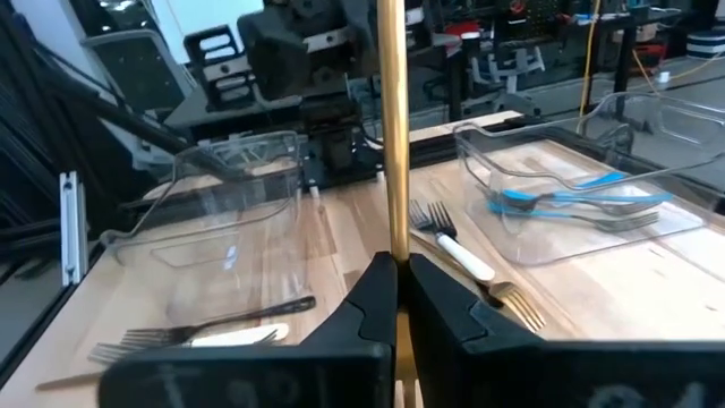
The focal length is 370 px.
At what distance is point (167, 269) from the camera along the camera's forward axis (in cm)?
32.3

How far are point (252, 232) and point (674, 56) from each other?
5480 millimetres

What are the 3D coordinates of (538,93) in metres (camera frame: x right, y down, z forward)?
(1.561, -1.018, 3.386)

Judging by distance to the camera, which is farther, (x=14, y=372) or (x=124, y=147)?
(x=124, y=147)

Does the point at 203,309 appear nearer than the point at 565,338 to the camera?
No

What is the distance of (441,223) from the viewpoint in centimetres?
44.9

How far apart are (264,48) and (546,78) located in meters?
3.789

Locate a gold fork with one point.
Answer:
(392,135)

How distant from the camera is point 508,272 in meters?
0.363

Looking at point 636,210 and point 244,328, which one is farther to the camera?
point 636,210

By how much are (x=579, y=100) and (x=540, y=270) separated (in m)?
3.568

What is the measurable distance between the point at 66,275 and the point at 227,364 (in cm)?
56.4

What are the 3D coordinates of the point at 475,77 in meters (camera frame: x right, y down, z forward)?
(0.964, -1.154, 3.361)

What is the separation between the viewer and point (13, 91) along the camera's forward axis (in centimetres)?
44.2

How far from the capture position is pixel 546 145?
0.614 meters

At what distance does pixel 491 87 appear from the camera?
3.364m

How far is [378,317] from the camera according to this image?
0.217 ft

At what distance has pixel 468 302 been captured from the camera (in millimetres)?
73
